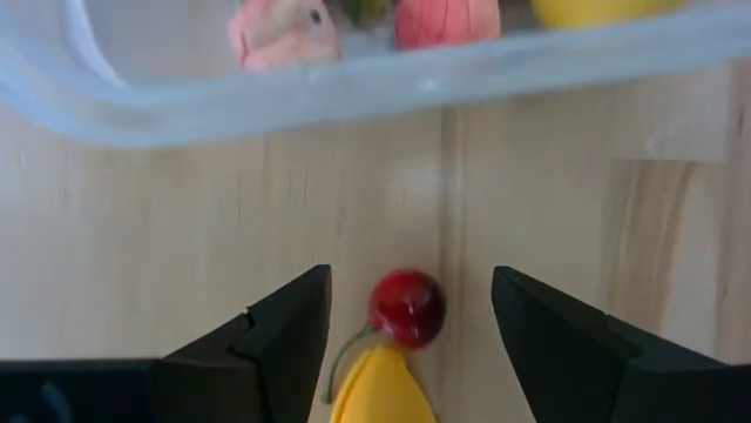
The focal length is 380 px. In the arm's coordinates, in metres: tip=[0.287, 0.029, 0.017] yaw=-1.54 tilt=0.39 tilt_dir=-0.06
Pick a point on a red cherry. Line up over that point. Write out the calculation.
Red cherry: at (406, 308)
Spot straight below the gripper: (409, 276)
Error right in the picture: about -0.001 m
Error up in the picture: about -0.010 m
Picture right, in the arm's axes = (cos(yaw), sin(yaw)) = (cos(-1.54), sin(-1.54)) = (0.031, -1.000)
Picture up, in the arm's axes = (-sin(yaw), cos(yaw)) = (1.000, 0.031)
Move = error right * picture right + error up * picture up = -0.001 * (0.031, -1.000) + (-0.010) * (1.000, 0.031) = (-0.010, 0.001) m
Goal = tip + move = (0.287, 0.029) + (-0.010, 0.001) = (0.277, 0.030) m
Distance to move = sqrt((-0.010)^2 + 0.001^2) = 0.010 m
Lined up to begin with (within 0.02 m)? 0.010 < 0.02, so yes
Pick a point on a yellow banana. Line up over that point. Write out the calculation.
Yellow banana: at (378, 394)
Spot straight below the gripper: (409, 276)
Error right in the picture: about -0.010 m
Error up in the picture: about -0.037 m
Picture right, in the arm's axes = (cos(yaw), sin(yaw)) = (cos(-1.54), sin(-1.54)) = (0.031, -1.000)
Picture up, in the arm's axes = (-sin(yaw), cos(yaw)) = (1.000, 0.031)
Move = error right * picture right + error up * picture up = -0.010 * (0.031, -1.000) + (-0.037) * (1.000, 0.031) = (-0.037, 0.009) m
Goal = tip + move = (0.287, 0.029) + (-0.037, 0.009) = (0.250, 0.038) m
Distance to move = sqrt((-0.037)^2 + 0.009^2) = 0.038 m
Lined up to begin with (within 0.02 m)? 0.038 >= 0.02, so no
